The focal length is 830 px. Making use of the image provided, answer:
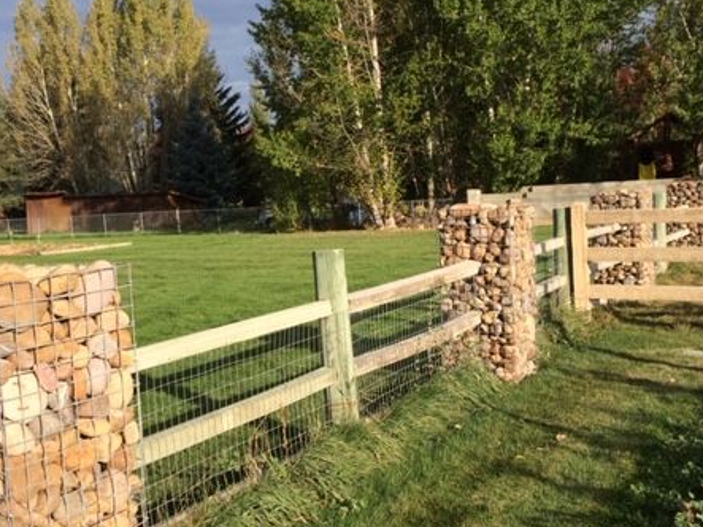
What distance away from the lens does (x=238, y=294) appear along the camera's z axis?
528 inches

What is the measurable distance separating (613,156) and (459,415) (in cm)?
3408

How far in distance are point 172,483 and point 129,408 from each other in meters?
1.60

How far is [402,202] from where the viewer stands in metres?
36.9

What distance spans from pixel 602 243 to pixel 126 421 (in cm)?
962

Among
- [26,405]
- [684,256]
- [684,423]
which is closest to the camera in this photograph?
[26,405]

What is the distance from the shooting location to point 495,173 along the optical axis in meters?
32.8

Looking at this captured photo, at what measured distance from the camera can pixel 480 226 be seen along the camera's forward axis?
24.6 feet

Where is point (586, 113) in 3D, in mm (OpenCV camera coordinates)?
(9322, -5967, 34124)

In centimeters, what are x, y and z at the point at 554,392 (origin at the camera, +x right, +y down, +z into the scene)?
(165, 105, 690)

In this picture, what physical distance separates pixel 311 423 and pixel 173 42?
5004 centimetres

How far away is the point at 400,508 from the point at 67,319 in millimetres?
2309

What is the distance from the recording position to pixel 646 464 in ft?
16.6

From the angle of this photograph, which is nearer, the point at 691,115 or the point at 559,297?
the point at 559,297

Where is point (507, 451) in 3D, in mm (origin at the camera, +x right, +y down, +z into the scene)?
(1000, 1215, 5447)

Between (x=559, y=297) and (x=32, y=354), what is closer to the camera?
(x=32, y=354)

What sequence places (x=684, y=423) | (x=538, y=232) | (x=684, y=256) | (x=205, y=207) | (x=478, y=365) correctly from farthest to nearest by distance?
(x=205, y=207), (x=538, y=232), (x=684, y=256), (x=478, y=365), (x=684, y=423)

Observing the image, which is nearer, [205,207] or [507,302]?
[507,302]

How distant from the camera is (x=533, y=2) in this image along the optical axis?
31.1m

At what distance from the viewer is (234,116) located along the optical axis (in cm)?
5204

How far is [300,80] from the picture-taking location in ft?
120

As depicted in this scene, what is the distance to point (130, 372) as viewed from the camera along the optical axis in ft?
11.0

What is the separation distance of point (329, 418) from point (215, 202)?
45.8 meters
